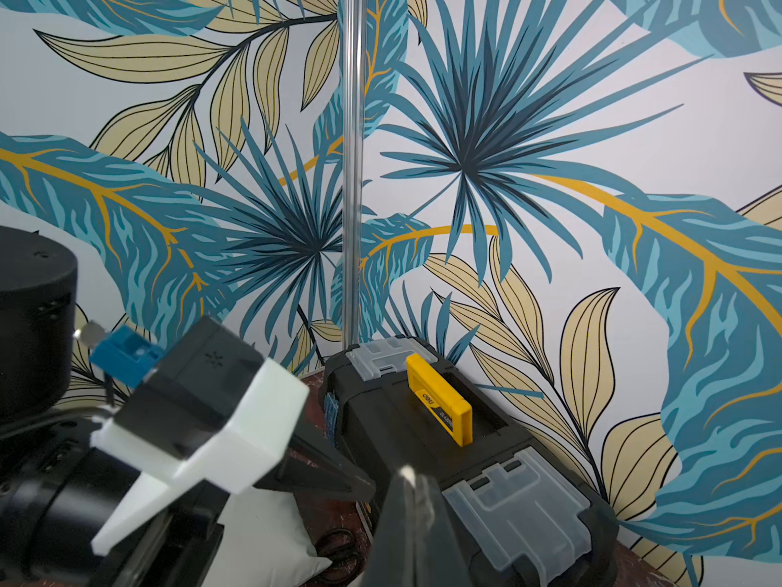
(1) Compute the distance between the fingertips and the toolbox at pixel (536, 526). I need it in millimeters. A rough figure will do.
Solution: ~288 millimetres.
